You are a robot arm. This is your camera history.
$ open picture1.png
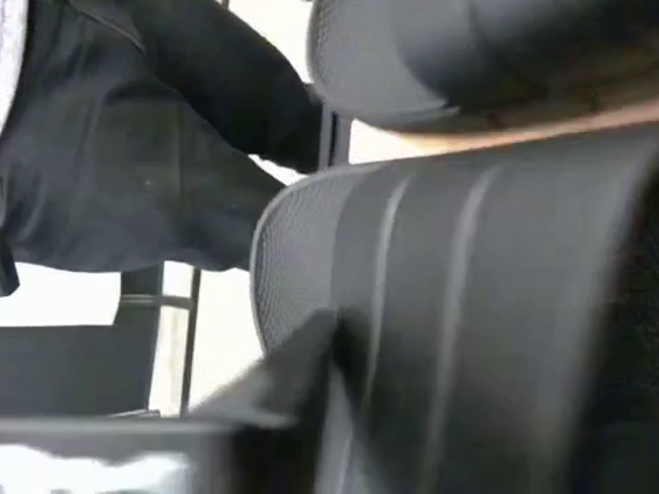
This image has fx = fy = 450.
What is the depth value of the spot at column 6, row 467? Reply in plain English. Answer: 3.6 cm.
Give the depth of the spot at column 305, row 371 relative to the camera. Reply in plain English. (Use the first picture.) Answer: Around 7.1 cm.
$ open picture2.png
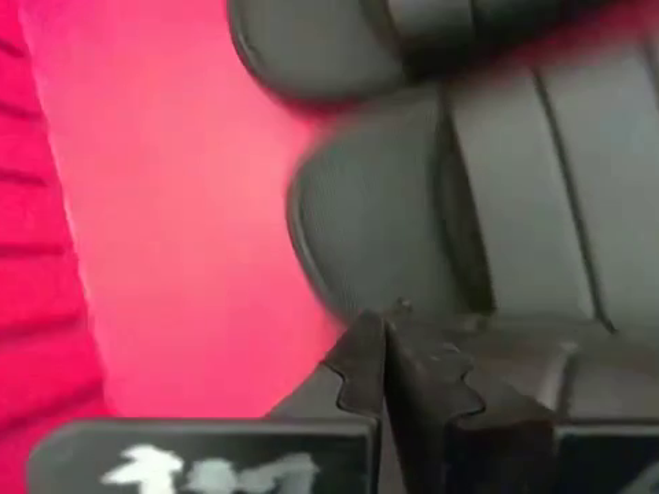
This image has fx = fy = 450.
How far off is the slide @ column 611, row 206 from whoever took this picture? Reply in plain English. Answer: About 14.2 cm from the camera.
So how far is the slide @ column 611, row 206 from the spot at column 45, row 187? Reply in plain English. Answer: That's roughly 24.1 cm.
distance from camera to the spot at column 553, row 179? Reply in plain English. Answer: Roughly 14.7 cm.
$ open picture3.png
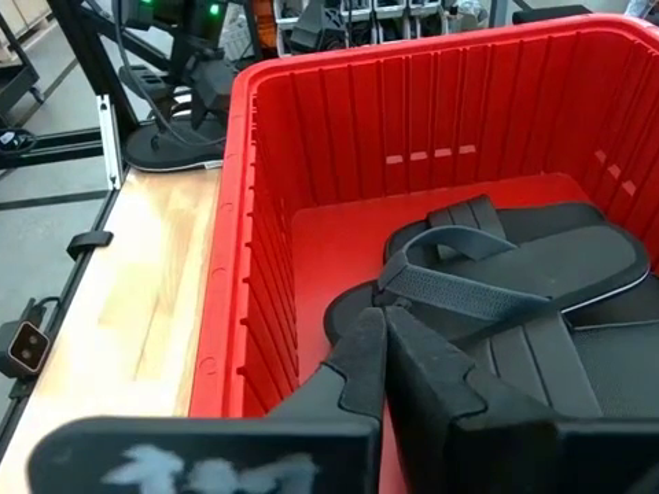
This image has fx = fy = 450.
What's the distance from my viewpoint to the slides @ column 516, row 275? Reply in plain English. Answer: The camera is 39.0 cm from the slides @ column 516, row 275.
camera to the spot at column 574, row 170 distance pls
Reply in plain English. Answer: I'd say 58.5 cm.
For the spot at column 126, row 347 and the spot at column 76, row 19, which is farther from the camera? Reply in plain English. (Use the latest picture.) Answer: The spot at column 76, row 19 is farther.
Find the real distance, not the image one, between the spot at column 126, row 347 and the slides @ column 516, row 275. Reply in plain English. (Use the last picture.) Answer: They're about 41.6 cm apart.
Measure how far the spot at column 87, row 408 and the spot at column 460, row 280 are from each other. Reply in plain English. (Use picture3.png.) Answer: Best guess: 38.8 cm.
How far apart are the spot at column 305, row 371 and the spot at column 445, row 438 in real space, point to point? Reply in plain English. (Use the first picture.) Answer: Somewhere around 3.0 cm.
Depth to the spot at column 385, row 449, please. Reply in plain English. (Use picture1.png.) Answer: Close to 8.7 cm.
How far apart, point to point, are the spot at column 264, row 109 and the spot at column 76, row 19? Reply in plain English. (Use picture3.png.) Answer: 37.9 cm
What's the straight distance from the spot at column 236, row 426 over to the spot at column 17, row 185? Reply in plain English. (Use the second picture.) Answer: Estimated: 21.8 cm.
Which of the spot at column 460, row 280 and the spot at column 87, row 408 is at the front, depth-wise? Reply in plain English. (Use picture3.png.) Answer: The closer one is the spot at column 460, row 280.
